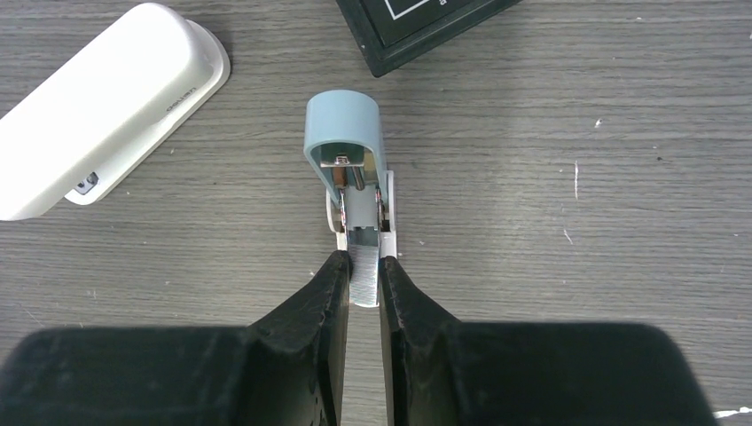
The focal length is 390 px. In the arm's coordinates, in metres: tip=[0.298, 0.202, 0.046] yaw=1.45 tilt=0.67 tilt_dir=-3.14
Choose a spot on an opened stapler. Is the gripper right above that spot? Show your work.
Opened stapler: pixel (345, 132)
Going straight down, the gripper lands at: (366, 256)
Error right in the image ≈ -0.001 m
Error up in the image ≈ 0.049 m
Image right, in the arm's axes = (cos(yaw), sin(yaw)) = (cos(1.45), sin(1.45)) = (0.121, 0.993)
Image up, in the arm's axes = (-sin(yaw), cos(yaw)) = (-0.993, 0.121)
Move = error right × image right + error up × image up = -0.001 × (0.121, 0.993) + 0.049 × (-0.993, 0.121) = (-0.049, 0.005) m
Target = tip + move = (0.298, 0.202) + (-0.049, 0.005) = (0.249, 0.207) m
Distance to move = √((-0.049)² + 0.005²) = 0.049 m
Lined up (within 0.02 m)? 0.049 ≥ 0.02, so no
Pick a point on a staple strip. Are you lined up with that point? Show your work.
Staple strip: pixel (363, 284)
Going straight down, the gripper lands at: (366, 256)
Error right in the image ≈ -0.002 m
Error up in the image ≈ -0.012 m
Image right, in the arm's axes = (cos(yaw), sin(yaw)) = (cos(1.45), sin(1.45)) = (0.121, 0.993)
Image up, in the arm's axes = (-sin(yaw), cos(yaw)) = (-0.993, 0.121)
Move = error right × image right + error up × image up = -0.002 × (0.121, 0.993) + (-0.012) × (-0.993, 0.121) = (0.012, -0.003) m
Target = tip + move = (0.298, 0.202) + (0.012, -0.003) = (0.310, 0.199) m
Distance to move = √(0.012² + (-0.003)²) = 0.012 m
Lined up (within 0.02 m)? 0.012 < 0.02, so yes
